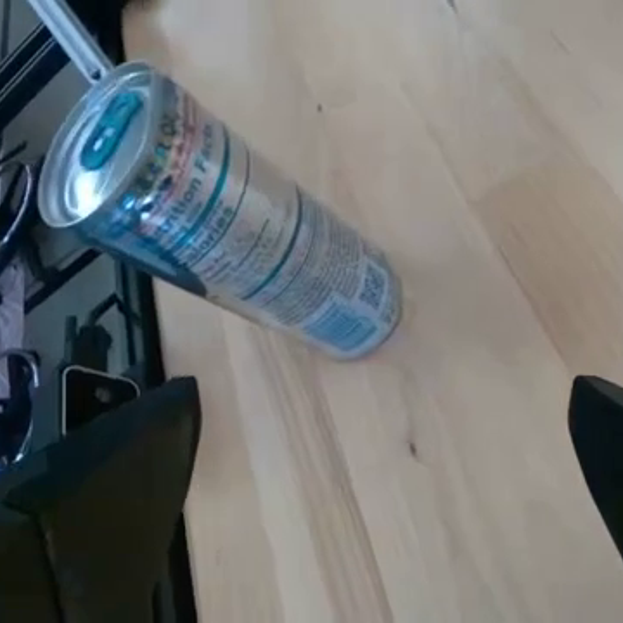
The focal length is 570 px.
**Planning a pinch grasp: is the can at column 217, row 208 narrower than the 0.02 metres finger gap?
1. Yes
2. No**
2.

